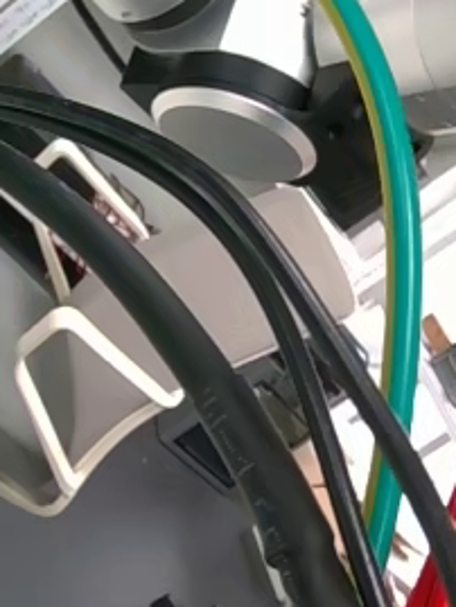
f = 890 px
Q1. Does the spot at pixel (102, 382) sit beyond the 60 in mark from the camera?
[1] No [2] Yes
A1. [1] No

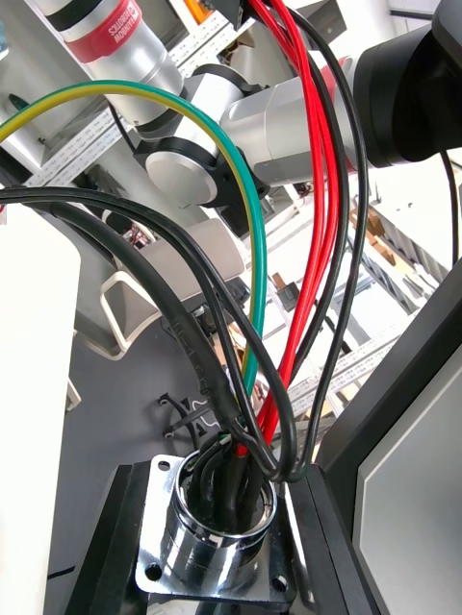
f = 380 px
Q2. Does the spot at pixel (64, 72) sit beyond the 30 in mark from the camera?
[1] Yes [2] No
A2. [1] Yes

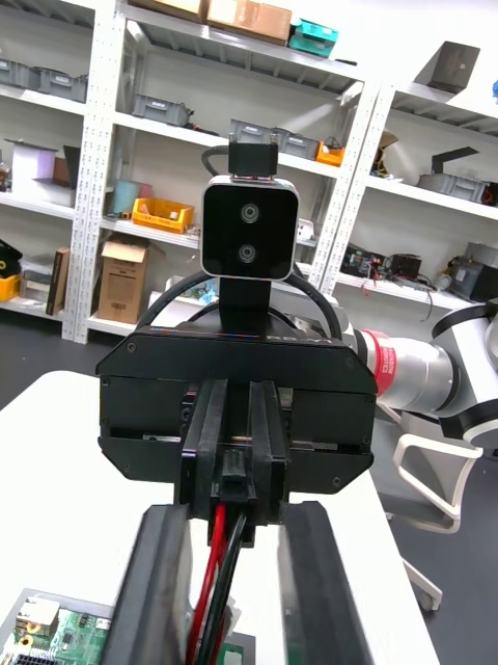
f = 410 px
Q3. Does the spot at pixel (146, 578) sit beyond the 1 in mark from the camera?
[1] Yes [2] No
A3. [1] Yes

